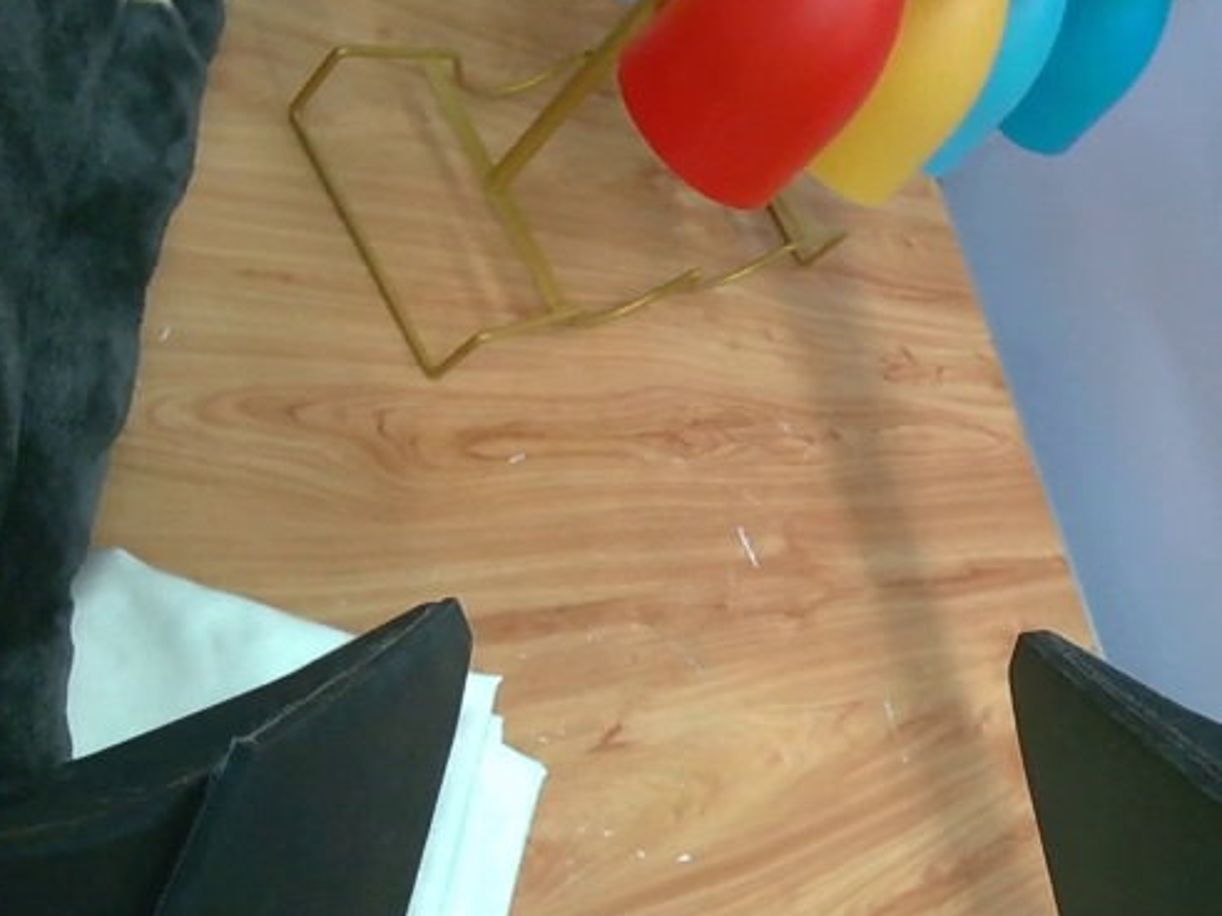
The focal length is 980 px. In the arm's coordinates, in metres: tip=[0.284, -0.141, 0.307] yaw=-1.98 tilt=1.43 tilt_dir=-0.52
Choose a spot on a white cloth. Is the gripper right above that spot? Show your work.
White cloth: pixel (167, 648)
Going straight down, the gripper lands at: (220, 869)
Error right in the picture ~ -0.041 m
Error up in the picture ~ 0.069 m
Picture right, in the arm's axes = (cos(yaw), sin(yaw)) = (cos(-1.98), sin(-1.98)) = (-0.398, -0.917)
Picture up, in the arm's axes = (-sin(yaw), cos(yaw)) = (0.917, -0.398)
Move = error right * picture right + error up * picture up = -0.041 * (-0.398, -0.917) + 0.069 * (0.917, -0.398) = (0.080, 0.010) m
Goal = tip + move = (0.284, -0.141) + (0.080, 0.010) = (0.364, -0.131) m
Distance to move = sqrt(0.080**2 + 0.010**2) = 0.081 m
Lined up (within 0.02 m)? 0.081 >= 0.02, so no
